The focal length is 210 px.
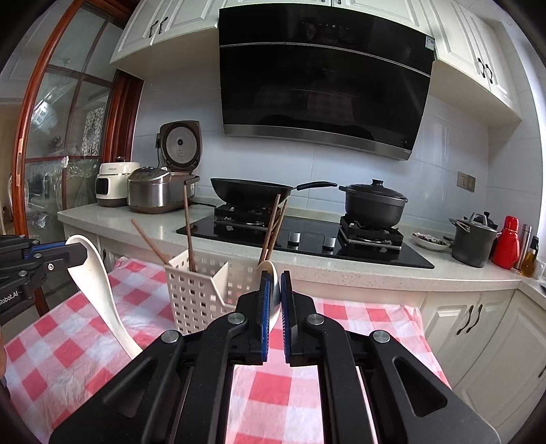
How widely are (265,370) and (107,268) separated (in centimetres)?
72.1

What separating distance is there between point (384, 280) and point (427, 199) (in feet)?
2.633

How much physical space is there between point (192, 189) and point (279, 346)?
818 millimetres

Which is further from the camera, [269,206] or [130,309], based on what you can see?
[269,206]

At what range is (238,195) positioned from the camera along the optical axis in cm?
68.6

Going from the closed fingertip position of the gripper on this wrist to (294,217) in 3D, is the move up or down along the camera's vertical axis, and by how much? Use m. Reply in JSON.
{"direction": "up", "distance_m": 0.076}

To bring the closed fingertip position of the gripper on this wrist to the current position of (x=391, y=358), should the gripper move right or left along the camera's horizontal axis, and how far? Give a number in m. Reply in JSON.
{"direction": "right", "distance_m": 0.034}

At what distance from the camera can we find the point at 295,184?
3.363 feet

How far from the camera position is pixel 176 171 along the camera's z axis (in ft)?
3.326

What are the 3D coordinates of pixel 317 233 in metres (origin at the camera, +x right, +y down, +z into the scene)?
(0.153, 0.026, 0.737)

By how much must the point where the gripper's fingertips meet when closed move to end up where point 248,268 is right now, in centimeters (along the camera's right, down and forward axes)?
(-4.3, 3.3, 21.4)

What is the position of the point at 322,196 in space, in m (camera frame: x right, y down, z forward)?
(0.238, -0.146, 1.021)

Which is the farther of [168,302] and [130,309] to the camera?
[168,302]

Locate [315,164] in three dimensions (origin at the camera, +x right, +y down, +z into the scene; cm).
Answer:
(20.0, -29.9, 98.9)

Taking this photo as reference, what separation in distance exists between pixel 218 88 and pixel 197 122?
28.2cm

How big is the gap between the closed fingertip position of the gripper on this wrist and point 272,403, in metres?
0.224

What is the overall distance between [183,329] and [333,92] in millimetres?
920

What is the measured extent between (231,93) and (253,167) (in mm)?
392

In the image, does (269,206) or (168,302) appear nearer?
(168,302)

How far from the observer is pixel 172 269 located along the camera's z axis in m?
0.275

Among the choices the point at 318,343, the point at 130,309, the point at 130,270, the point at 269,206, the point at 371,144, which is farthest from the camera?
the point at 371,144

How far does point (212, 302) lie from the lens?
10.93 inches

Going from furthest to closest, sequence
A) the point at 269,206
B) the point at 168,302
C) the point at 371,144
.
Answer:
the point at 371,144, the point at 269,206, the point at 168,302

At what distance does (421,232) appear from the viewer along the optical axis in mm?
911

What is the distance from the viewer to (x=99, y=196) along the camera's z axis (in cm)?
77.7

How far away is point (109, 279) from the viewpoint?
1.385ft

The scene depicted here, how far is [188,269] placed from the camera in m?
0.345
